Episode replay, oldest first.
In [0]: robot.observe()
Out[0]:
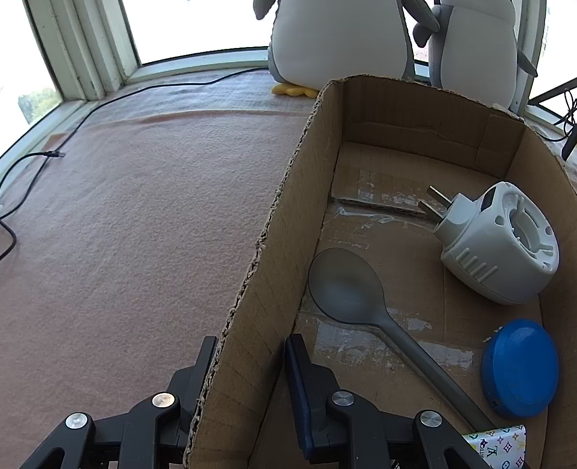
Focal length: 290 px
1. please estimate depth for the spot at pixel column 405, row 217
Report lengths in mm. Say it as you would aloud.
One hundred seventy-nine millimetres
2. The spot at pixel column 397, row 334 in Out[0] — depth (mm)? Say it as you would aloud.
One hundred twenty-four millimetres
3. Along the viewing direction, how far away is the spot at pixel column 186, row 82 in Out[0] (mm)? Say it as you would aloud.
Three hundred ninety-seven millimetres
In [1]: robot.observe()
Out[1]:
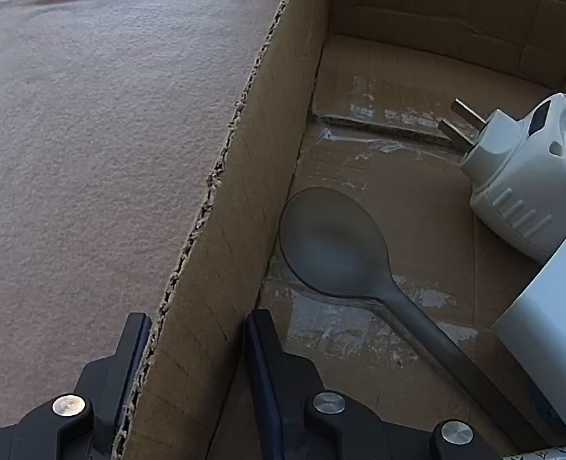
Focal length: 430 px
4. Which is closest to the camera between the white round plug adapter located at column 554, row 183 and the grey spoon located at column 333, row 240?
The white round plug adapter
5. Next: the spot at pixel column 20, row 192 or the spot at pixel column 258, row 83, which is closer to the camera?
The spot at pixel column 258, row 83
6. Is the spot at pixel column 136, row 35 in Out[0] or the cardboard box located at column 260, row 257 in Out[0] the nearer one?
The cardboard box located at column 260, row 257 in Out[0]
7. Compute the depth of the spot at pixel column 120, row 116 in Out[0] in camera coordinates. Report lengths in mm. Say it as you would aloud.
Three hundred thirty-nine millimetres
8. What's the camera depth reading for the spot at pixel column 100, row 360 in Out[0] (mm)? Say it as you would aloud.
One hundred twenty-two millimetres
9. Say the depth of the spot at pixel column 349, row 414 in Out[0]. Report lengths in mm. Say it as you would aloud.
Sixty-seven millimetres
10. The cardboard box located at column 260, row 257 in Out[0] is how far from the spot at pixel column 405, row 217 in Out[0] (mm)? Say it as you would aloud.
One hundred twenty-five millimetres
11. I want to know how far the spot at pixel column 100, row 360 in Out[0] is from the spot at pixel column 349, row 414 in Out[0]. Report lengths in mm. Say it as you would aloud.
One hundred thirty-two millimetres
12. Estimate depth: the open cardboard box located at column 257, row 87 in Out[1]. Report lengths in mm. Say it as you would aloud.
One hundred twelve millimetres
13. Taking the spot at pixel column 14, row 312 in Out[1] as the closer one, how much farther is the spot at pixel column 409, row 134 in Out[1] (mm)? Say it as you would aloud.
Fifty-one millimetres
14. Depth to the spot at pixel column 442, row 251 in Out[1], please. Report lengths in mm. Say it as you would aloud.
One hundred fifty-two millimetres
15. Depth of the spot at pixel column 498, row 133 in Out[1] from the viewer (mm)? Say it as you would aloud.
One hundred thirty-nine millimetres
